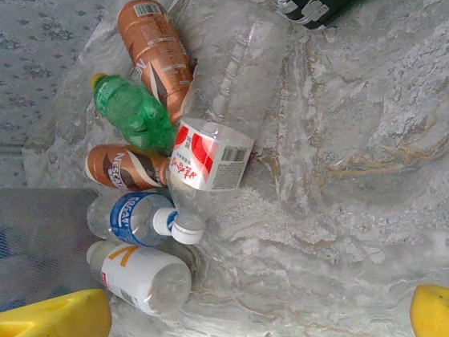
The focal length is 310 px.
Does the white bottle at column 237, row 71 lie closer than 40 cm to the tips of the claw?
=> Yes
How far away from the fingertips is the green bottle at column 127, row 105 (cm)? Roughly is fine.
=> 33
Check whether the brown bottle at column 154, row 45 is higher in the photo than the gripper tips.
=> Yes
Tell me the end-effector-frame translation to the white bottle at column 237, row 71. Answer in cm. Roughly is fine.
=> left: 2, up: 4, forward: 22
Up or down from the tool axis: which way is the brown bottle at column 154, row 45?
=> up
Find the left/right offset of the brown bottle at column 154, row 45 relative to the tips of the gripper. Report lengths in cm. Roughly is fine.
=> left: 11
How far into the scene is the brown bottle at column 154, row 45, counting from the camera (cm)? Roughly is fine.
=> 32
